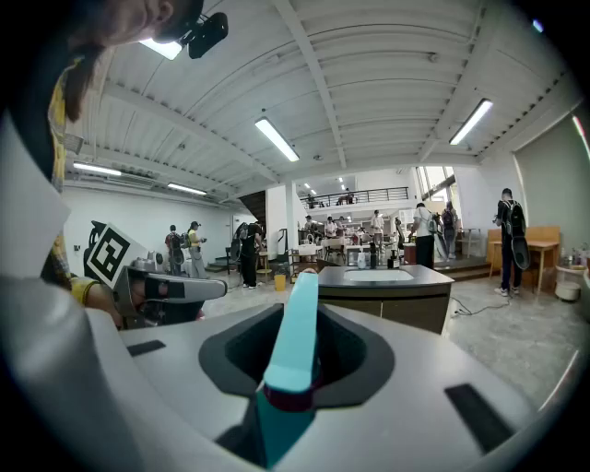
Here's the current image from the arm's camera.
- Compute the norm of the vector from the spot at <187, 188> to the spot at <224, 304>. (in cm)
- 321 cm
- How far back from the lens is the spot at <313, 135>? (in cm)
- 229 cm
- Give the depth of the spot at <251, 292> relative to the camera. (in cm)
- 266 cm
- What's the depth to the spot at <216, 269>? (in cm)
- 436 cm
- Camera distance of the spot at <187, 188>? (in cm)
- 315 cm
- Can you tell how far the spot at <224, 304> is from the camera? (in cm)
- 210 cm
